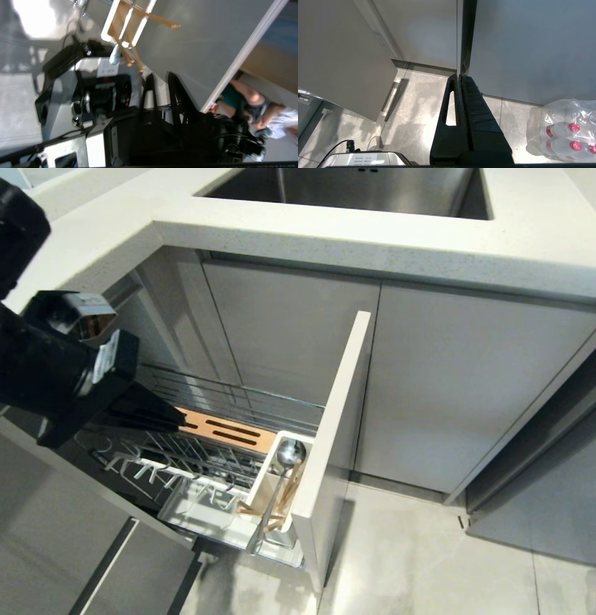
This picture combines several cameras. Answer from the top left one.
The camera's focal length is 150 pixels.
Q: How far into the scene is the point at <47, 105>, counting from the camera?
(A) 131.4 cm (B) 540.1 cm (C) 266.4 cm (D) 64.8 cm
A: D
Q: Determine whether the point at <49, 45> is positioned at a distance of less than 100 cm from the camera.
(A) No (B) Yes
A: B
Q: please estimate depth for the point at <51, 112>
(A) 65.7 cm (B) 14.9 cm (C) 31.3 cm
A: A
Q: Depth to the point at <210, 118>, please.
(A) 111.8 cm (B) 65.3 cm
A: B
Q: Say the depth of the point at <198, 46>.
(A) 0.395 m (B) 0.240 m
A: B
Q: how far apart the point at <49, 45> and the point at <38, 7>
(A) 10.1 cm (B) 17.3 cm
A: B
